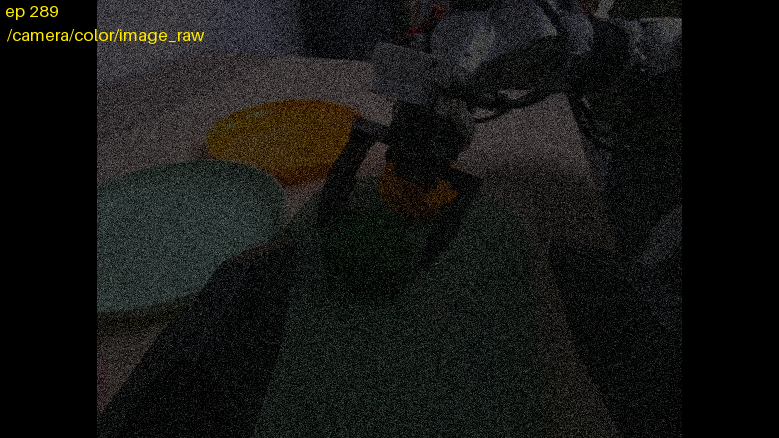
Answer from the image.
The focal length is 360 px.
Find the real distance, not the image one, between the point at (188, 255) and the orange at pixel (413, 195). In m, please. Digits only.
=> 0.190
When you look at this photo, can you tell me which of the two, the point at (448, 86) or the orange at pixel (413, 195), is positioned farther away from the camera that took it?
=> orange at pixel (413, 195)
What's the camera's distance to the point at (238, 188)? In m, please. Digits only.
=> 0.358
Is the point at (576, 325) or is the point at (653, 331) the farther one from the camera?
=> point at (576, 325)
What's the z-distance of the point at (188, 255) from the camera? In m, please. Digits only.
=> 0.289
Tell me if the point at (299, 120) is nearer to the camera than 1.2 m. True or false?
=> True.
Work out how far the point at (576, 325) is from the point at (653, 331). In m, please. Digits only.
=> 0.028
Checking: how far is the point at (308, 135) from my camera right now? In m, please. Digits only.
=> 0.462
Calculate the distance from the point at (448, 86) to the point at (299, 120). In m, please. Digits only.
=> 0.326
